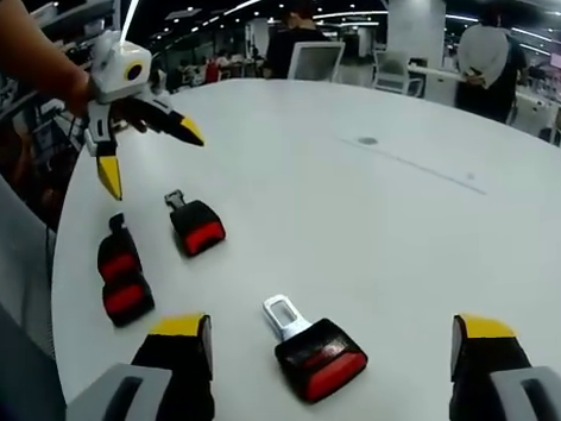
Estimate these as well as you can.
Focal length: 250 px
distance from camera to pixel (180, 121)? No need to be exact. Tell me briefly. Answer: The range from the camera to pixel (180, 121) is 28 centimeters.
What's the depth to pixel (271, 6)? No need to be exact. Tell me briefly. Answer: Looking through the camera, pixel (271, 6) is about 449 centimeters away.
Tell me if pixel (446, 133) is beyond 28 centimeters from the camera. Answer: Yes
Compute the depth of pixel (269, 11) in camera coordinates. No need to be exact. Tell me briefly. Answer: Relative to the camera, pixel (269, 11) sits at a depth of 459 centimeters.
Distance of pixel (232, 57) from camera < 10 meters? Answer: Yes
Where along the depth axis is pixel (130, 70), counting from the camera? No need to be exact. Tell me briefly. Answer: The camera is separated from pixel (130, 70) by 23 centimeters.
